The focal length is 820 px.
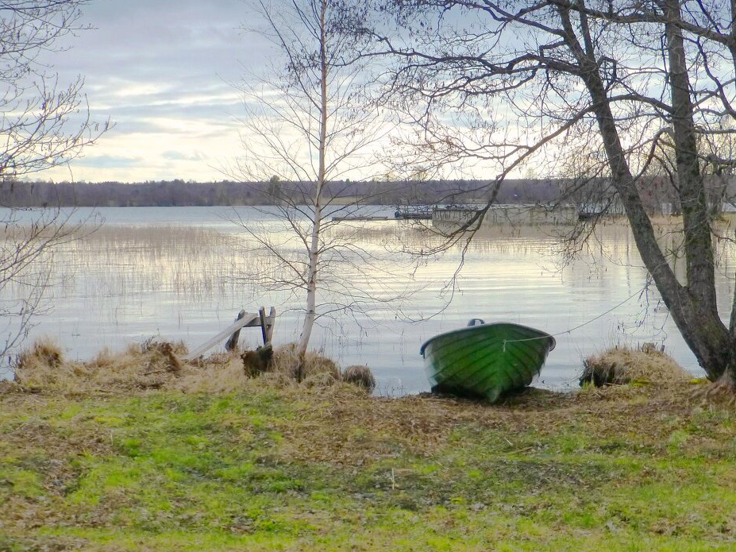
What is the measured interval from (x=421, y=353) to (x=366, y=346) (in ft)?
12.8

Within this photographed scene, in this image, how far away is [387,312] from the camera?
66.3 ft

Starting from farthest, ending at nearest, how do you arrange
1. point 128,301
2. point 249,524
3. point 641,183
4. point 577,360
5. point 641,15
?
point 128,301 → point 577,360 → point 641,183 → point 641,15 → point 249,524

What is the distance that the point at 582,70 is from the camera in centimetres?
859

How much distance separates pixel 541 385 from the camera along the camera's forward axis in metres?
13.7

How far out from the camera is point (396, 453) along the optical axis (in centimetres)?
788

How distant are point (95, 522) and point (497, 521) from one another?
2839 millimetres

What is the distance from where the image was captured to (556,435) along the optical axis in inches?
338

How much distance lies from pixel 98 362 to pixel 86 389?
2523mm

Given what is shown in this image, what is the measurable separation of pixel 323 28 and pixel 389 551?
8716mm

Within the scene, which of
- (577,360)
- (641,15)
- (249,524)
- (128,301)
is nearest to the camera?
(249,524)

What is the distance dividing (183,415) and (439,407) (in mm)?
3241

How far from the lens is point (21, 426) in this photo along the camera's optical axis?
777 cm

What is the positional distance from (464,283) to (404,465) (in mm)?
17559

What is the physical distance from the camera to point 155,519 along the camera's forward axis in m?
5.87

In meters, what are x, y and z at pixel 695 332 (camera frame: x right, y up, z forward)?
(3.68, -0.63, 9.28)

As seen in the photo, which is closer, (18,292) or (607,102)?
(607,102)

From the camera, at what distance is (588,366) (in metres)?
14.3

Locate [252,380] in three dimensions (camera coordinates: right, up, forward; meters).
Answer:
(-1.62, -1.45, 11.50)

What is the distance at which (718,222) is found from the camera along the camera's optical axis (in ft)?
30.8

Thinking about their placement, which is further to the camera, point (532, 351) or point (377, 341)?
point (377, 341)

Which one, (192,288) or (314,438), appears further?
(192,288)

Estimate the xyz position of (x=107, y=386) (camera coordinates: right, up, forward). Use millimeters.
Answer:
(-3481, -1475, 10972)
